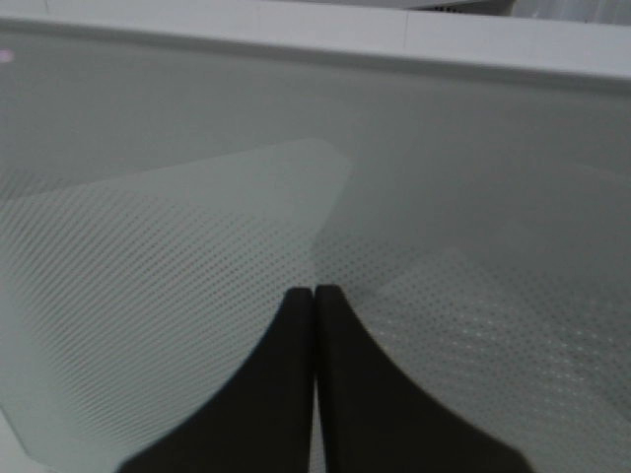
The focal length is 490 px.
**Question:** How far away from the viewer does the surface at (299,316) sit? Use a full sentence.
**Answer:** From where the picture was taken, the surface at (299,316) is about 100 mm away.

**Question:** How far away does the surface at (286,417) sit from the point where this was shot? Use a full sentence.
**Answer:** The depth of the surface at (286,417) is 68 mm.

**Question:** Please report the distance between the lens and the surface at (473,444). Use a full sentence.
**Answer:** The z-distance from the camera to the surface at (473,444) is 60 mm.

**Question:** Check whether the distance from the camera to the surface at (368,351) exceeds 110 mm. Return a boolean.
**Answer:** false

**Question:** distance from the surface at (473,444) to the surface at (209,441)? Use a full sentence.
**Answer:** As the crow flies, the surface at (473,444) to the surface at (209,441) is 33 mm.

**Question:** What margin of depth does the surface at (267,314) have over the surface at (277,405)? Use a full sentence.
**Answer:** The front-to-back separation from the surface at (277,405) back to the surface at (267,314) is 88 mm.

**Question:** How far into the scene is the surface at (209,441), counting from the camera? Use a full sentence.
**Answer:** The depth of the surface at (209,441) is 62 mm.

